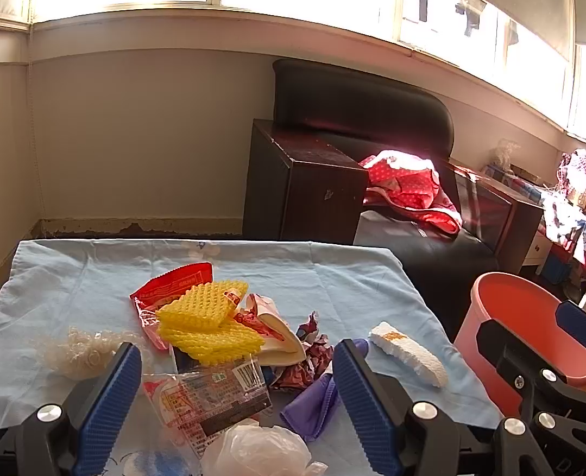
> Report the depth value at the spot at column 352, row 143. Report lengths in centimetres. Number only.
119.0
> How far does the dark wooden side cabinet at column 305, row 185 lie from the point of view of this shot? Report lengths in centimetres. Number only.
71.2
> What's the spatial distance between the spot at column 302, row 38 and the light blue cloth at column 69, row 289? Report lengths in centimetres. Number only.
124.1
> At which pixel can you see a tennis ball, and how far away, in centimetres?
Not in view
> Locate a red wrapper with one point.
column 169, row 283
